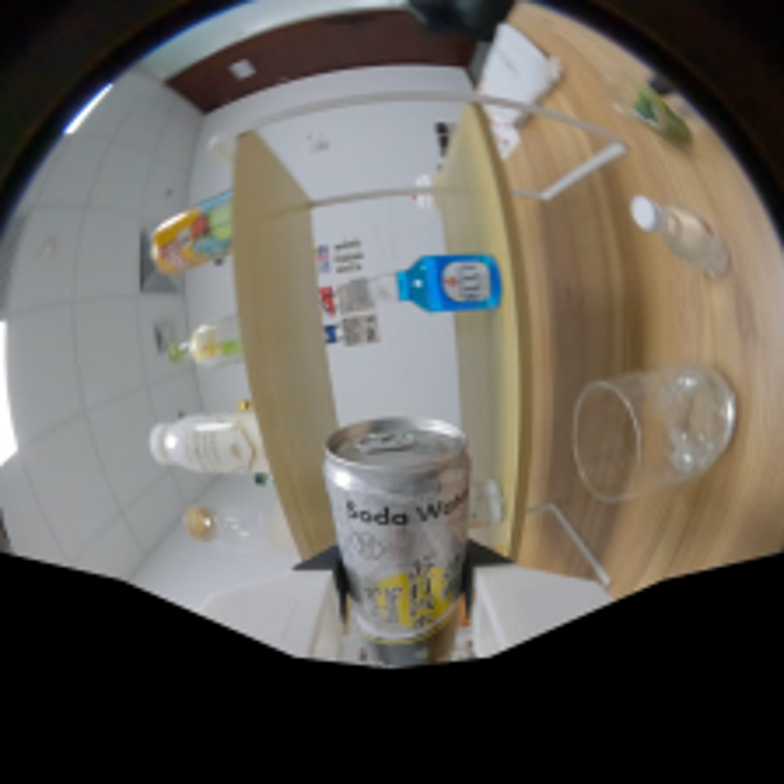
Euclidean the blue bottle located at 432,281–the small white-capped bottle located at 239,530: 26.4 cm
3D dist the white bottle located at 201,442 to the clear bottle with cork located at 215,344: 8.1 cm
